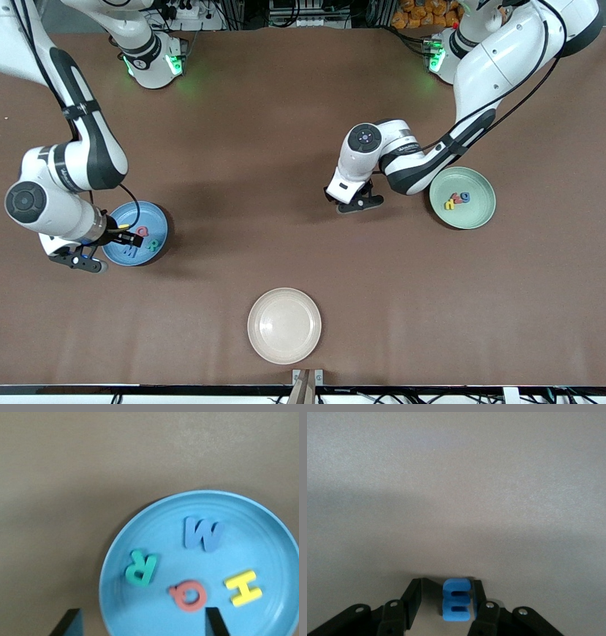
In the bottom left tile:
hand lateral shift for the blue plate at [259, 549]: 109 mm right
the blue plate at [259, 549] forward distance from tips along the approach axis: 117 mm
